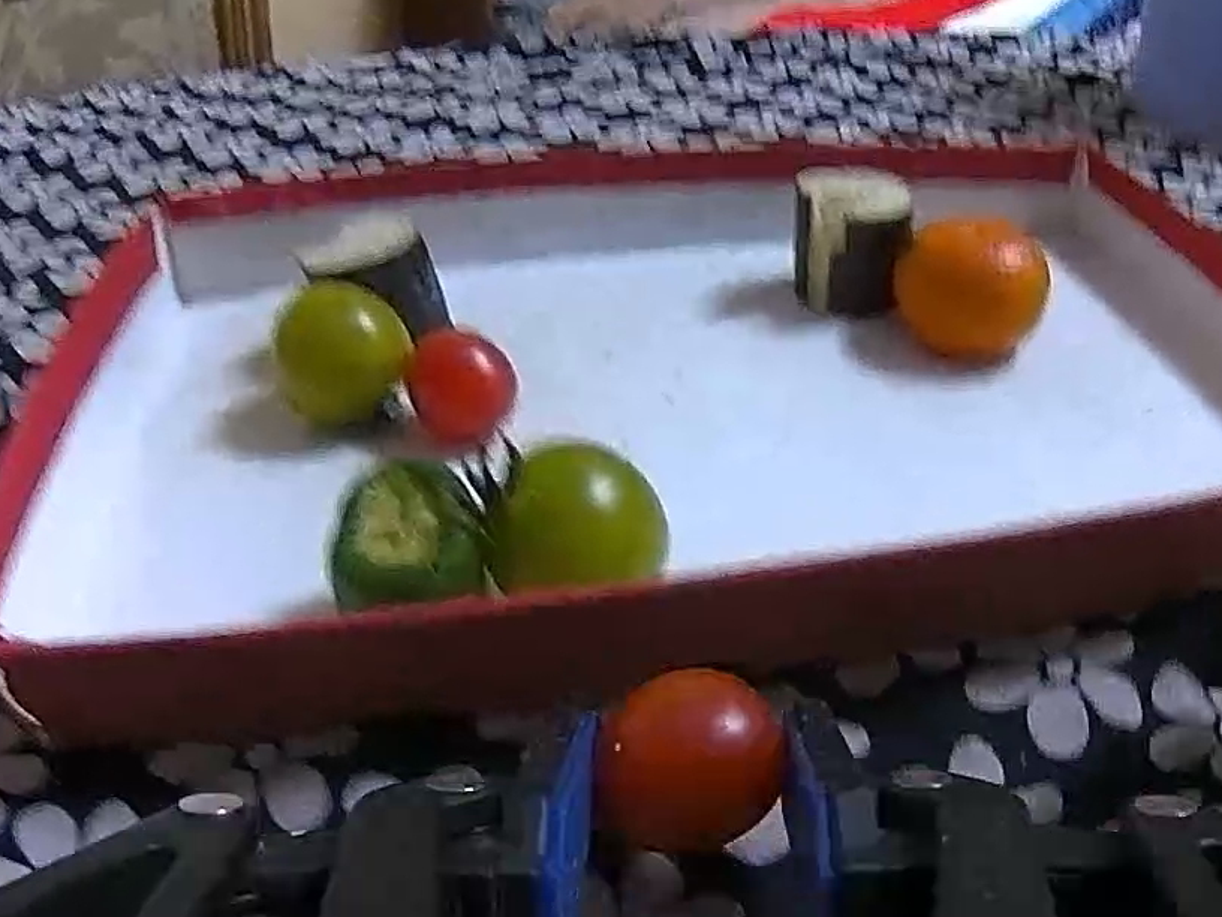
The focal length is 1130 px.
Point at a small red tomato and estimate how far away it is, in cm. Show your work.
Position in the image: (460, 387)
Edge pixels: (461, 330), (461, 453)
Span in the image = 453 - 330 = 123 px
Actual span: about 2.9 cm
Distance = focal length * actual span / span in the image = 1130 * 2.9 / 123 = 26.6 cm
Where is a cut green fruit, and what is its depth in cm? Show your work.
Position in the image: (403, 532)
Edge pixels: (331, 540), (484, 524)
Span in the image = sqrt((484 - 331)^2 + (540 - 524)^2) = 154 px
Actual span: about 2.9 cm
Distance = focal length * actual span / span in the image = 1130 * 2.9 / 154 = 21.3 cm
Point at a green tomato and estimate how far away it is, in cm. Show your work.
Position in the image: (340, 352)
Edge pixels: (295, 415), (376, 294)
Span in the image = sqrt((376 - 295)^2 + (415 - 294)^2) = 146 px
Actual span: about 3.5 cm
Distance = focal length * actual span / span in the image = 1130 * 3.5 / 146 = 27.1 cm
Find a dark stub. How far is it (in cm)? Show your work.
Position in the image: (852, 240)
Edge pixels: (853, 170), (853, 318)
Span in the image = 318 - 170 = 148 px
Actual span: about 4.4 cm
Distance = focal length * actual span / span in the image = 1130 * 4.4 / 148 = 33.6 cm
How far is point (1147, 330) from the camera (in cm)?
33.0
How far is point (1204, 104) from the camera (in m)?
0.526
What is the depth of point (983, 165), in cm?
36.8
